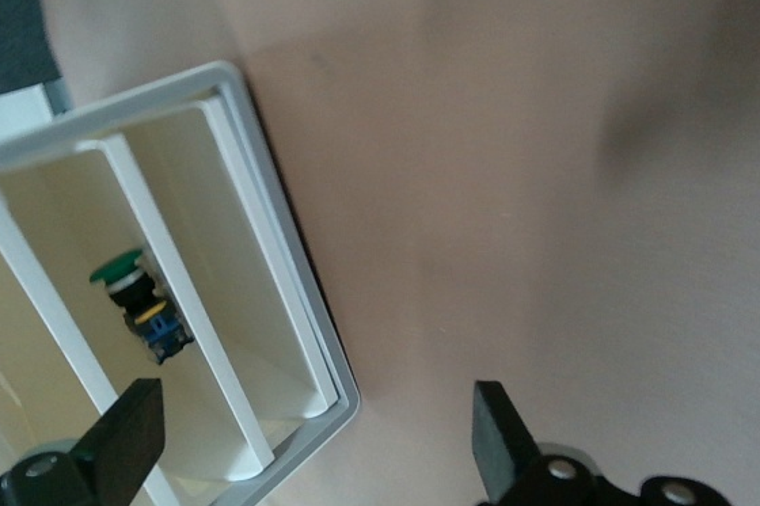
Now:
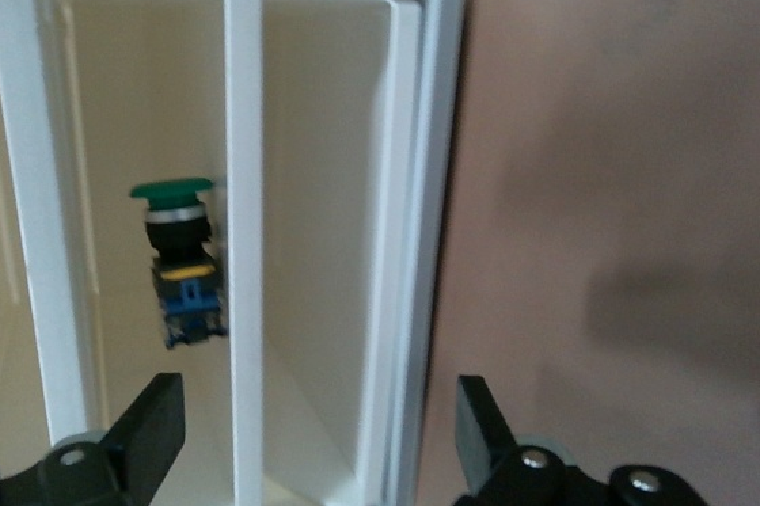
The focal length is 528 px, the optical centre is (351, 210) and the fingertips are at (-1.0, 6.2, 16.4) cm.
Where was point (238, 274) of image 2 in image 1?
[183, 299]
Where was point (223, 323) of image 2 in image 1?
[187, 333]
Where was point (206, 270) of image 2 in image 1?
[162, 305]
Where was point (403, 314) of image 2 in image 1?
[294, 277]
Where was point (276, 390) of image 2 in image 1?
[245, 366]
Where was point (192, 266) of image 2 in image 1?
[151, 307]
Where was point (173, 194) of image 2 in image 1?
[118, 269]
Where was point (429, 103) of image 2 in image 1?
[251, 150]
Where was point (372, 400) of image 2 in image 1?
[301, 337]
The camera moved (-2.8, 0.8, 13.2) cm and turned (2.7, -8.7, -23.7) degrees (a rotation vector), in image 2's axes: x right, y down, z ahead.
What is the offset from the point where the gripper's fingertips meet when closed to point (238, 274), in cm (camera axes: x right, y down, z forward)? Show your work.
Match in image 1: (183, 299)
Lens distortion: small, but the point shifts too little to triangulate reliably
Depth: about 20.2 cm
Right of the camera = (x - centre x) * depth / focal length = (238 - 351) * 20.2 / 528 = -4.3 cm
Down from the camera = (y - centre y) * depth / focal length = (274 - 210) * 20.2 / 528 = 2.4 cm
From the fingertips = (right, down, depth) - fingertips = (-4.3, 2.4, 20.2) - (-1.0, 6.2, 16.4) = (-3.3, -3.8, 3.8) cm
Is that point where the fingertips would close? no
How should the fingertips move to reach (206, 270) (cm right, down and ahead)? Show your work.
Match in image 1: (162, 305)
Lens distortion: small, but the point shifts too little to triangulate reliably
Depth: about 25.3 cm
Right of the camera = (x - centre x) * depth / focal length = (206 - 351) * 25.3 / 528 = -6.9 cm
Down from the camera = (y - centre y) * depth / focal length = (270 - 210) * 25.3 / 528 = 2.9 cm
From the fingertips = (right, down, depth) - fingertips = (-6.9, 2.9, 25.3) - (-1.0, 6.2, 16.4) = (-5.9, -3.3, 8.9) cm
Is that point where the fingertips would close? no
